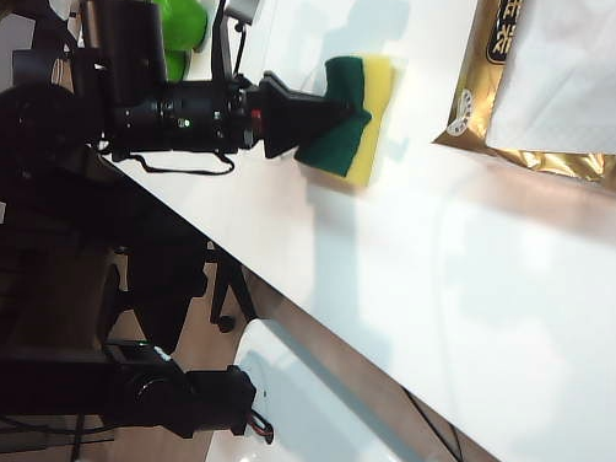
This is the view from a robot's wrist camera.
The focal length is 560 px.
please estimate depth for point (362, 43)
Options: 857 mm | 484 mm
484 mm
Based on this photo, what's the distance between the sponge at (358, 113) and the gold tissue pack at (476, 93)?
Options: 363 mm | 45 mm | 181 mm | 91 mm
181 mm
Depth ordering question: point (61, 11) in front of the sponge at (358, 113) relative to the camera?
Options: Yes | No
No
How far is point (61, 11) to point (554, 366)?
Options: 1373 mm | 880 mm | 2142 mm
1373 mm
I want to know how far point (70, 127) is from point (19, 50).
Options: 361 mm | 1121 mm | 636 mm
1121 mm
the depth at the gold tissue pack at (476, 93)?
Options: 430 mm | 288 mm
288 mm
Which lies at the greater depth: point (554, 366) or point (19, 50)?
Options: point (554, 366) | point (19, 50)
point (19, 50)
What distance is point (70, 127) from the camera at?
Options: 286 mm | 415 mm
415 mm
